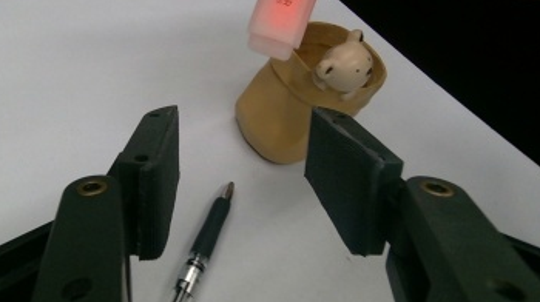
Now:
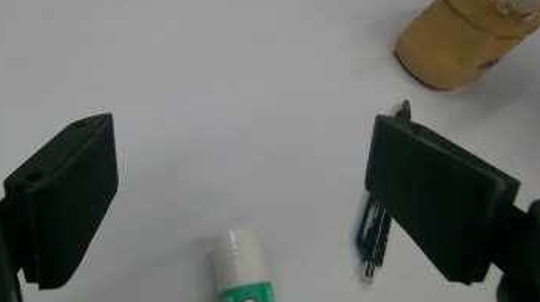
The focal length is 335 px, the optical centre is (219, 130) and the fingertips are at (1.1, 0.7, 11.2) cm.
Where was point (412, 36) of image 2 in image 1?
[247, 103]
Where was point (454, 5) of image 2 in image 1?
[279, 73]
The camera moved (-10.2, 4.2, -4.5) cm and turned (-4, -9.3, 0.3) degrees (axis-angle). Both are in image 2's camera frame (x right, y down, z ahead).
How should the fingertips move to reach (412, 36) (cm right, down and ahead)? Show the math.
Same point in image 1: (247, 103)
Lens distortion: small
Corrected for the turn = (247, 103) rotated by (4, 9.3, -0.3) degrees = (303, 78)
Disparity in x = 303 - 412 = -109 px
Pixels from centre = 303 - 219 = 84 px
Depth = (focal length * move right - pixels from centre * move ahead) / disparity = (335 * (-10.2) - 84 * (-4.5)) / (-109) = (-3417 - (-378)) / (-109) = -3039 / (-109) = 27.9 cm
Right of the camera ~ 16.3 cm
Down from the camera ~ -7.9 cm
Offset = (right, down, depth) - fingertips = (16.3, -7.9, 27.9) - (1.1, 0.7, 11.2) = (15.2, -8.6, 16.7) cm
Between the fingers? no
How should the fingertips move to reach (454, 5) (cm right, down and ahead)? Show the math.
Same point in image 1: (279, 73)
Lens distortion: small
Corrected for the turn = (279, 73) rotated by (4, 9.3, -0.3) degrees = (338, 45)
Disparity in x = 338 - 454 = -116 px
Pixels from centre = 338 - 219 = 119 px
Depth = (focal length * move right - pixels from centre * move ahead) / disparity = (335 * (-10.2) - 119 * (-4.5)) / (-116) = (-3417 - (-535.5)) / (-116) = -2881.5 / (-116) = 24.8 cm
Right of the camera ~ 17.6 cm
Down from the camera ~ -9.4 cm
Offset = (right, down, depth) - fingertips = (17.6, -9.4, 24.8) - (1.1, 0.7, 11.2) = (16.5, -10.1, 13.6) cm
Between the fingers? no
